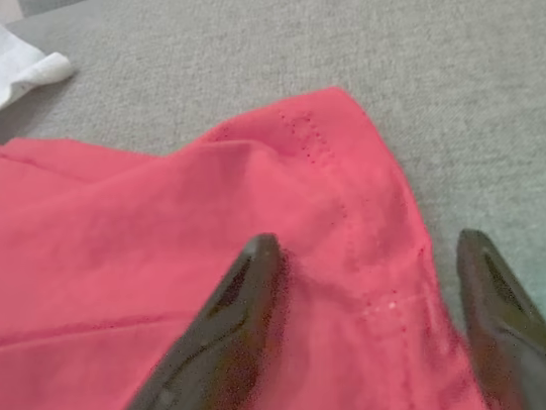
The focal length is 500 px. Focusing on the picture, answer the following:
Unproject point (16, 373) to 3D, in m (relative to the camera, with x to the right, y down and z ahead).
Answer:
(-0.052, 0.035, 0.113)

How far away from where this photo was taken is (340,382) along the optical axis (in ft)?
0.301

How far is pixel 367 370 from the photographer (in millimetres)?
92

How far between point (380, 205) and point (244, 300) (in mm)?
38

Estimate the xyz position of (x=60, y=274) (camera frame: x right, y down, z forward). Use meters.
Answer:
(-0.048, 0.016, 0.125)

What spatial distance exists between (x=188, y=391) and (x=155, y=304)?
0.040m

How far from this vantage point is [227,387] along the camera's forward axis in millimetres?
83

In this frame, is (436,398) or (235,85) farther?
(235,85)

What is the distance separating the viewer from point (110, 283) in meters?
0.121

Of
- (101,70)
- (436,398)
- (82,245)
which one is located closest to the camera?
(436,398)

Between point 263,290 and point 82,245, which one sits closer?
point 263,290

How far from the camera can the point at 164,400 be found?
0.075 m

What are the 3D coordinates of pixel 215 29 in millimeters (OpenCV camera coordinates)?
(-21, -66, 193)

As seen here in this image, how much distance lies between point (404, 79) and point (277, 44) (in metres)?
0.052

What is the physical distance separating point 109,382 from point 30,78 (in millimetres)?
137

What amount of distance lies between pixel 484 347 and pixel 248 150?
0.240 feet

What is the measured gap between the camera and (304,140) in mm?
126

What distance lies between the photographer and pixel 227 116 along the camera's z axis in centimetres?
16.0

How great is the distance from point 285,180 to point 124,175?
0.041 metres

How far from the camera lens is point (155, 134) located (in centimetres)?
16.6

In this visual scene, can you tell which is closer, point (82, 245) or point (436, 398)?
point (436, 398)

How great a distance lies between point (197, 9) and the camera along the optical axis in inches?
8.15

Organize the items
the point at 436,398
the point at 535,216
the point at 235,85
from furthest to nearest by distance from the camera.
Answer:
1. the point at 235,85
2. the point at 535,216
3. the point at 436,398
